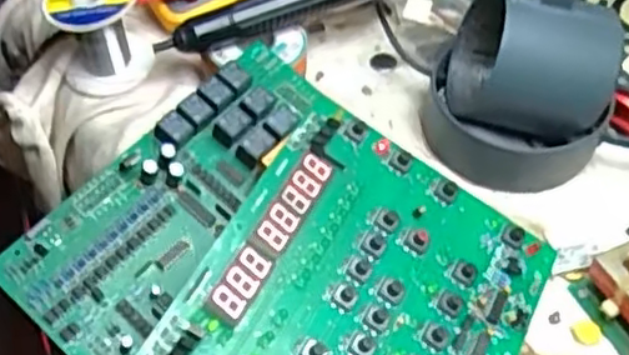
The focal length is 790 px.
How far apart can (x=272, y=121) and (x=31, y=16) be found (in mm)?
238

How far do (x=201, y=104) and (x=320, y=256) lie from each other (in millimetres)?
125

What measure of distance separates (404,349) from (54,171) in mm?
297

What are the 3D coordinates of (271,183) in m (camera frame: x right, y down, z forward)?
(-0.024, 0.003, 0.414)

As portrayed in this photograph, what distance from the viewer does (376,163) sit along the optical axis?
447mm

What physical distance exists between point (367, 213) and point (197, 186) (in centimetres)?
10.2

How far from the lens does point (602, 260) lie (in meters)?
0.46

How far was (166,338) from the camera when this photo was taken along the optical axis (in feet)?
1.16

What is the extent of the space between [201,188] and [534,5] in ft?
0.69

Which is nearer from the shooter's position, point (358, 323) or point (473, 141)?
point (358, 323)

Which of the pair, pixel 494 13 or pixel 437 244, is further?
pixel 494 13

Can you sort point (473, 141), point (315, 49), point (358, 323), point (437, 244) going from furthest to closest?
point (315, 49) → point (473, 141) → point (437, 244) → point (358, 323)

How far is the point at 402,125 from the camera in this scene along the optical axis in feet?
1.79

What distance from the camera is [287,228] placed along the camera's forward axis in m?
0.40

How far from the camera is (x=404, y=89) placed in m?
0.56

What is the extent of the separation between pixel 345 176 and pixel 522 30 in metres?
0.13

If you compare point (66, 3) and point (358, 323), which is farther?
point (66, 3)

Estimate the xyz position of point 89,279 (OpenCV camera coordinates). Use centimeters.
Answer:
(-12.4, 5.6, 42.0)

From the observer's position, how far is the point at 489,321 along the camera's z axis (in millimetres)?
423

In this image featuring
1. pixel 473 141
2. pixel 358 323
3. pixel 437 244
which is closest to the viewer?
pixel 358 323

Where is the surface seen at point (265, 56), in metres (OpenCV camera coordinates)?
(-0.033, -0.077, 0.512)

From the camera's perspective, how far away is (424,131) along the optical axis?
542mm

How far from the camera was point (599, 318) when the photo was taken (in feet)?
1.52
